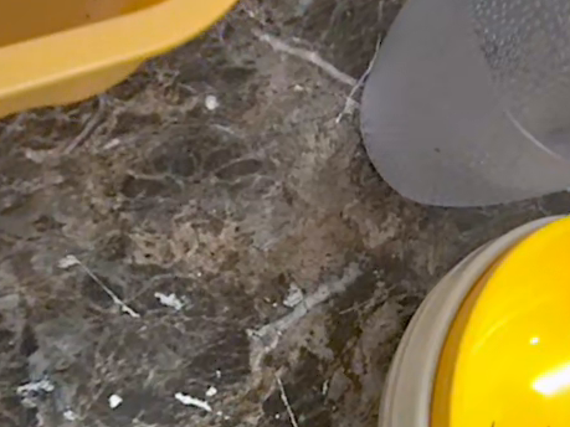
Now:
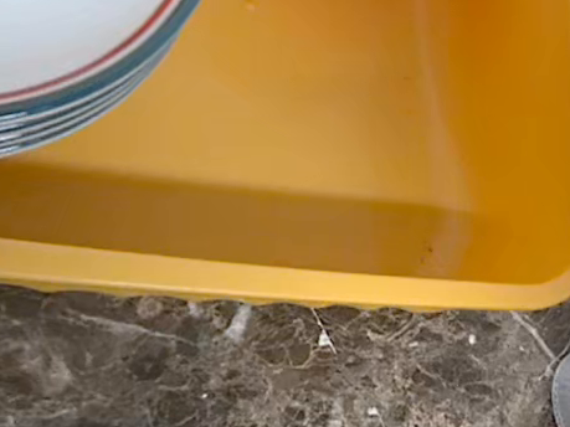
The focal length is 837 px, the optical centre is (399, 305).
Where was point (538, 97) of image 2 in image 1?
out of view
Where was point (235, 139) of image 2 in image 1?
out of view
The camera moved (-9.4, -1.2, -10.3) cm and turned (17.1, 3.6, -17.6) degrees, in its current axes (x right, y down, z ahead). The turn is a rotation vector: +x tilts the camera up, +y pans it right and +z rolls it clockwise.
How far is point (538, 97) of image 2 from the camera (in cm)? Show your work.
Match in image 1: out of view, so can't triangulate
Estimated depth ≈ 33.3 cm
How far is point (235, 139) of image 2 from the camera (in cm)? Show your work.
Match in image 1: out of view, so can't triangulate
Estimated depth ≈ 30.3 cm
